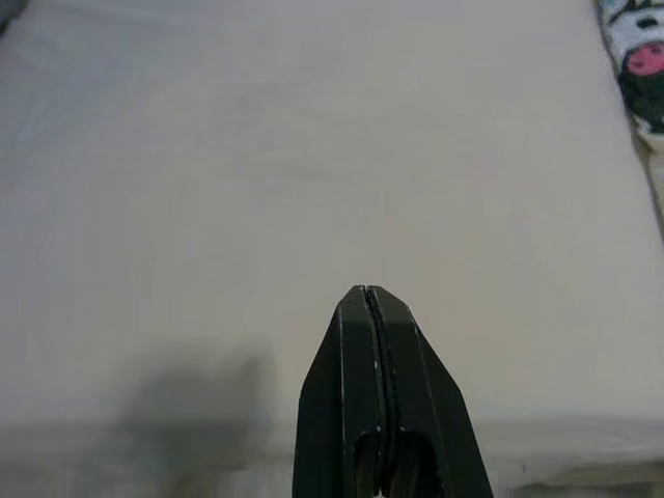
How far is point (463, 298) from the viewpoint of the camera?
1.028 feet

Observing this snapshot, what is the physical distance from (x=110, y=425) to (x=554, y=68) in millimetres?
550

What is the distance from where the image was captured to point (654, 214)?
1.177ft

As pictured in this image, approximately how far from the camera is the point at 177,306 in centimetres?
30.9

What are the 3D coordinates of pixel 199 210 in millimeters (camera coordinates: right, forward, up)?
(-113, 361, 28)

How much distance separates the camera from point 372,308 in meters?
0.092

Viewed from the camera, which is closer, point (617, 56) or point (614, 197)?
point (614, 197)

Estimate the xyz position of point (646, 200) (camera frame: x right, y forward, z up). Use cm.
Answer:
(27.9, 36.7, 3.7)

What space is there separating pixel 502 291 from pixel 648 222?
0.508 feet

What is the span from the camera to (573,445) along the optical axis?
0.281 metres

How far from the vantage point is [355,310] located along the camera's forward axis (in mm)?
90

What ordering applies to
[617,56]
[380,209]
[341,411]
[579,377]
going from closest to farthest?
[341,411], [579,377], [380,209], [617,56]

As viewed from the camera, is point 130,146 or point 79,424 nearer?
point 79,424

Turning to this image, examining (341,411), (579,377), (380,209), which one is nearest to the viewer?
(341,411)

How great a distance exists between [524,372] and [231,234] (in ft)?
0.796

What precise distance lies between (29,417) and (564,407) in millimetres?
361

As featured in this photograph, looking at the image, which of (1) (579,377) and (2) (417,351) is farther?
(1) (579,377)

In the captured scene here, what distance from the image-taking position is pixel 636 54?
1.499ft

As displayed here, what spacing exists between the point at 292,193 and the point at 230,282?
0.099 metres

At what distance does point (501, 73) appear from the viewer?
0.471 metres

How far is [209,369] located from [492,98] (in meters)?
0.388

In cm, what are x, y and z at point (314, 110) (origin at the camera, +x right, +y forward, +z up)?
(-1.7, 43.5, 13.7)

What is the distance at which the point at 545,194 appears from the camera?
1.216ft
